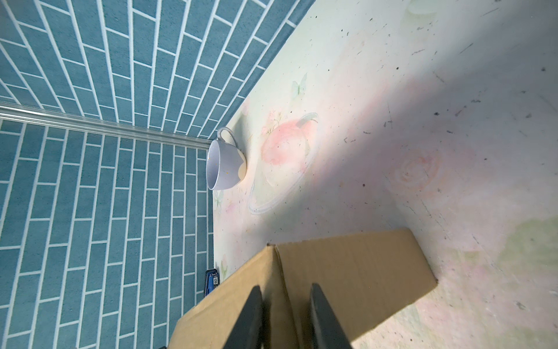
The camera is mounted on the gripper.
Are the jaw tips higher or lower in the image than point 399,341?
In the image, the jaw tips appear higher than point 399,341.
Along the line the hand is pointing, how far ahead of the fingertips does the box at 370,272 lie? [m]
Approximately 0.027 meters.
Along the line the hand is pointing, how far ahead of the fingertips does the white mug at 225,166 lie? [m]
Approximately 0.366 meters.
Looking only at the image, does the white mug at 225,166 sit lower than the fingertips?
No.
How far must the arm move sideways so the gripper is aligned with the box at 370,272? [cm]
Something like 5.7 centimeters to the right.
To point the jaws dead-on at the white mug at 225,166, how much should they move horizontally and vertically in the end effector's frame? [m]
Move 0.137 meters to the left and 0.092 meters down.
